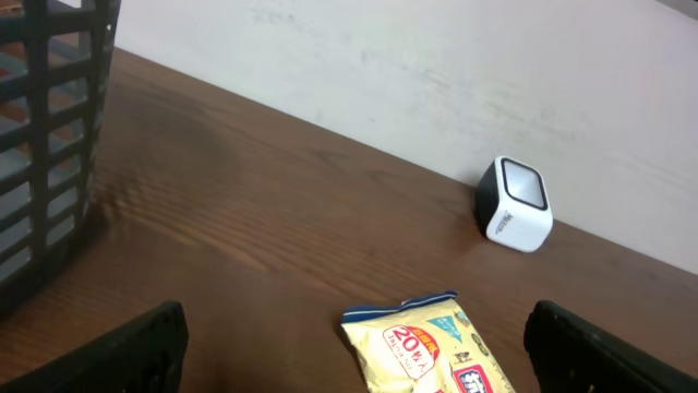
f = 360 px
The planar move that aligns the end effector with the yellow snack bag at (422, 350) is 5.3 cm to the right and 14.2 cm down.
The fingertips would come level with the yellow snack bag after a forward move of 11.1 cm.
